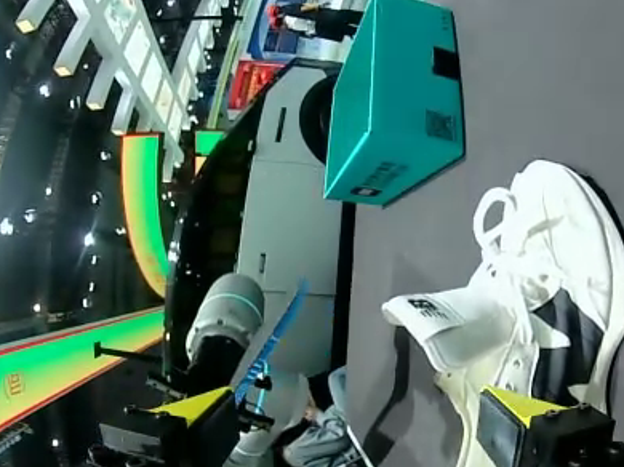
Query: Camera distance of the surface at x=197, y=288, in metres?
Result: It's about 2.608m away.
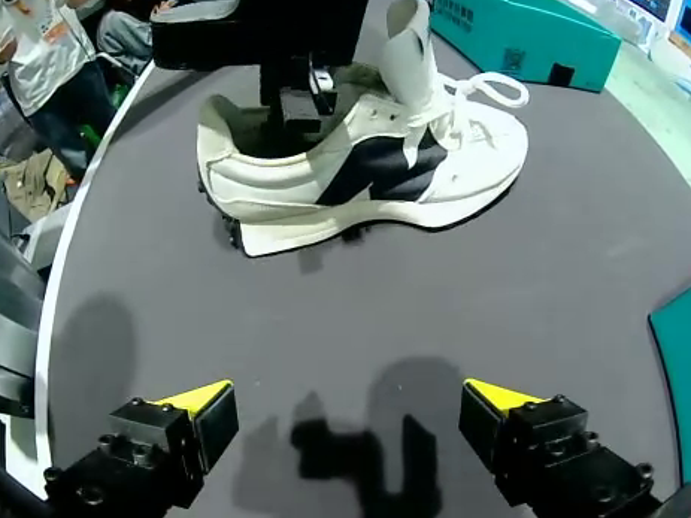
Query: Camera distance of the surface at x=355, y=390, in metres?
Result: It's about 0.199m away.
